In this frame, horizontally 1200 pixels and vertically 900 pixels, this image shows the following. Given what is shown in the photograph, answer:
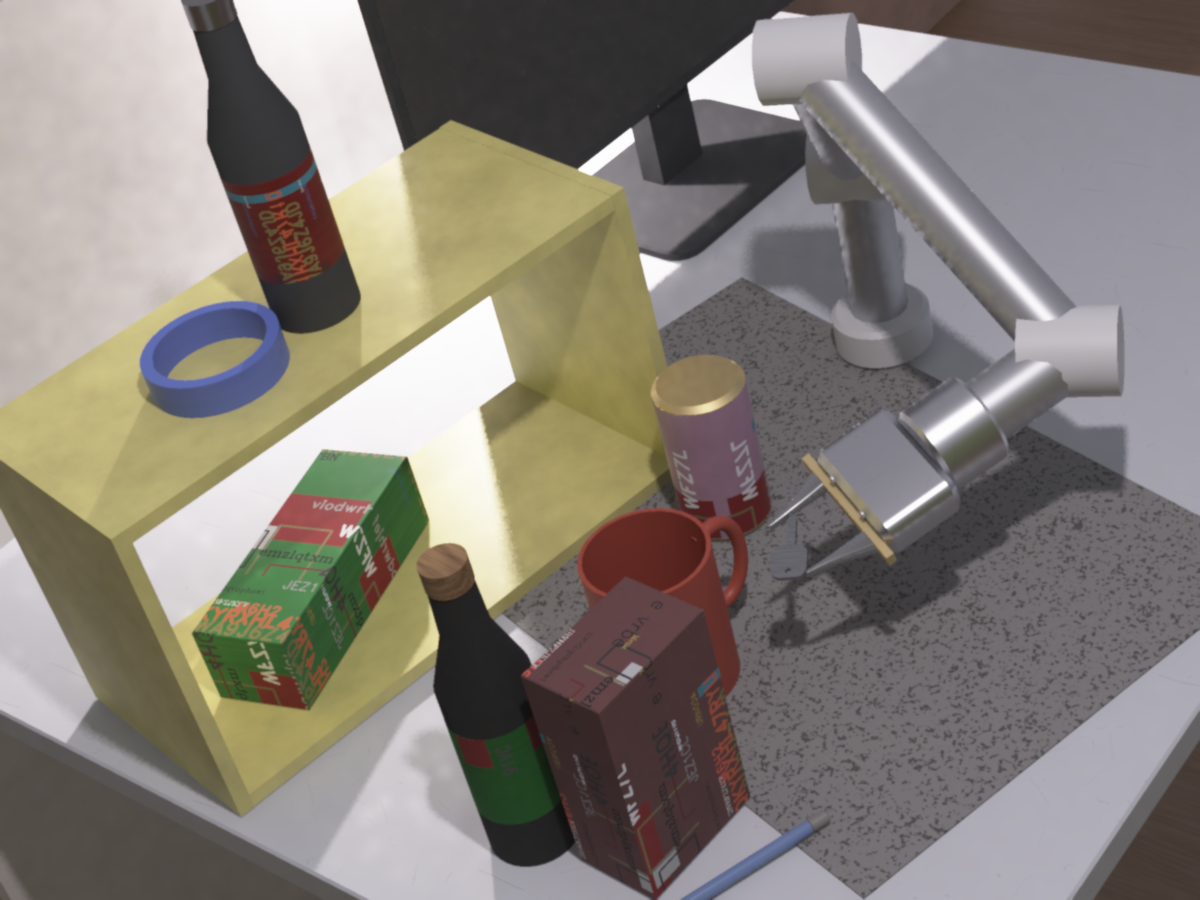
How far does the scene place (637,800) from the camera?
1244 mm

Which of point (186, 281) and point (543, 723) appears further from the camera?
point (186, 281)

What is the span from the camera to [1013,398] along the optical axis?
1.342 metres

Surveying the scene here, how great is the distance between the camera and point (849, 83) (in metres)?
1.397

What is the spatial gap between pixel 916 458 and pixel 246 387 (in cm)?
42.1

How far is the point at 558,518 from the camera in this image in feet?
5.157

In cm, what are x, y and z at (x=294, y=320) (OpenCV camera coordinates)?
(-19.8, -8.4, 139.4)

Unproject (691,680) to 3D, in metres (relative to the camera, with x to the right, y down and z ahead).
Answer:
(0.053, 0.134, 1.250)

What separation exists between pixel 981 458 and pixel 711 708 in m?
0.236

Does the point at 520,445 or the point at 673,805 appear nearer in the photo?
the point at 673,805

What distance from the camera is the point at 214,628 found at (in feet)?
4.781

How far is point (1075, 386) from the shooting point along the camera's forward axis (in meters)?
1.349

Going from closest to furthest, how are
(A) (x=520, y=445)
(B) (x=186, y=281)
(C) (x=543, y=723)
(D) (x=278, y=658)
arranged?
(C) (x=543, y=723) < (D) (x=278, y=658) < (A) (x=520, y=445) < (B) (x=186, y=281)

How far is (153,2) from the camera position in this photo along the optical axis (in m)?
1.696

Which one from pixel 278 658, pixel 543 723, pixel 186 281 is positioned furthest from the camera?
pixel 186 281

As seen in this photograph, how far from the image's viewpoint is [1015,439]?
5.081 ft

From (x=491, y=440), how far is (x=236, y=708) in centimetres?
30.7

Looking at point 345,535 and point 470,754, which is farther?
point 345,535

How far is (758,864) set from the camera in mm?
1287

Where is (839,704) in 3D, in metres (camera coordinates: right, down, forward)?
(0.154, 0.164, 1.382)

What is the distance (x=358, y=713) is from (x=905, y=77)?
0.864 m

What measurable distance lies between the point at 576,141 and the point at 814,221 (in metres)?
0.215

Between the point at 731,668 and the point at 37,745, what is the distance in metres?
0.518
